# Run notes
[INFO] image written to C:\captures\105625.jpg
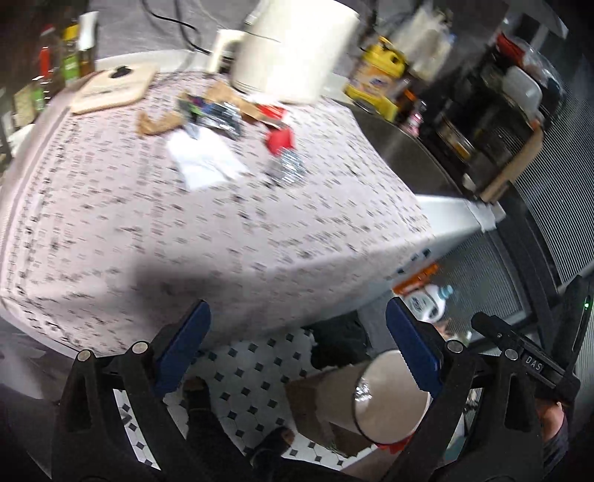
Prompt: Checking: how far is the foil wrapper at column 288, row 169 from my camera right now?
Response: ~27 centimeters

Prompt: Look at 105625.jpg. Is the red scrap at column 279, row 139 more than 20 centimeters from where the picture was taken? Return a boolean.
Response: True

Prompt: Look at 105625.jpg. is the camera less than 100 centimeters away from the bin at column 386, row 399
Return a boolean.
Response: True

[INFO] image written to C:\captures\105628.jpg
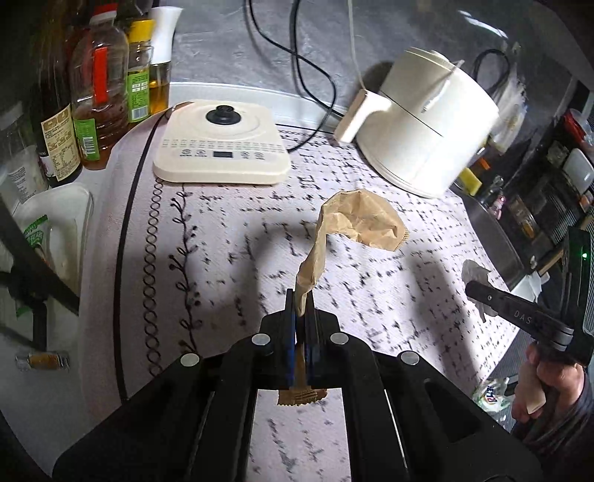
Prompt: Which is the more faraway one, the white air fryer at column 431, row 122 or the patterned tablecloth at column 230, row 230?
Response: The white air fryer

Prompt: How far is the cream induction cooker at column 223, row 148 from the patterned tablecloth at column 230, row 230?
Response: ~11 centimeters

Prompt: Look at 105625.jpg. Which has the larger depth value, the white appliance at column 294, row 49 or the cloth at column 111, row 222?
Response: The white appliance

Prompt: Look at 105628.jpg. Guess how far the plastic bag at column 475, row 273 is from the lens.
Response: ~21 centimeters

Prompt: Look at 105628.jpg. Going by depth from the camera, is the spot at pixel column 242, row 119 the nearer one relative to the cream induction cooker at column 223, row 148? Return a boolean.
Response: False

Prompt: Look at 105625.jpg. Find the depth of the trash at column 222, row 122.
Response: ~28 centimeters

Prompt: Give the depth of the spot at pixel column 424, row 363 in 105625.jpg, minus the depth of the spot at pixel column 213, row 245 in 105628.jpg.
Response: -14 centimeters

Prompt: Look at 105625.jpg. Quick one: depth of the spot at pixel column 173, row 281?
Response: ~17 centimeters

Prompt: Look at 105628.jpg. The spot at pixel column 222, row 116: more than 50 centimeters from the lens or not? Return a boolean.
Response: False

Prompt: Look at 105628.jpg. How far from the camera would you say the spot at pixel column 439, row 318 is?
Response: ~24 centimeters

